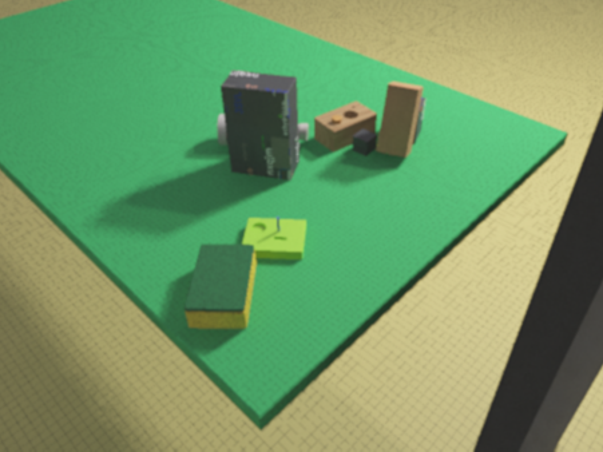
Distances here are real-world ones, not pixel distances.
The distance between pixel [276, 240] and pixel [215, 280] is 12.0 cm.
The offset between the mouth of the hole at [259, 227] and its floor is 0.5 cm.
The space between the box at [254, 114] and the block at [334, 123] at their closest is 6.6 cm.
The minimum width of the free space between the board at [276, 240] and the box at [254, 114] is 11.3 cm.
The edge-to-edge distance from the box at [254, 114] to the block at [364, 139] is 10.0 cm.
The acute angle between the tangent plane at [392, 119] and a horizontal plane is 69°.
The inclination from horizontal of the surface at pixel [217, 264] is 0°.
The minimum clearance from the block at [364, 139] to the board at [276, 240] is 21.1 cm.
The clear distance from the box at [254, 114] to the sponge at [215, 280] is 19.4 cm.
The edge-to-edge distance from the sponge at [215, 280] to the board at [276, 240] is 1.1 cm.
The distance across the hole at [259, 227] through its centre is 2.2 cm.
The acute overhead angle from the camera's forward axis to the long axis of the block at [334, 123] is 55°.
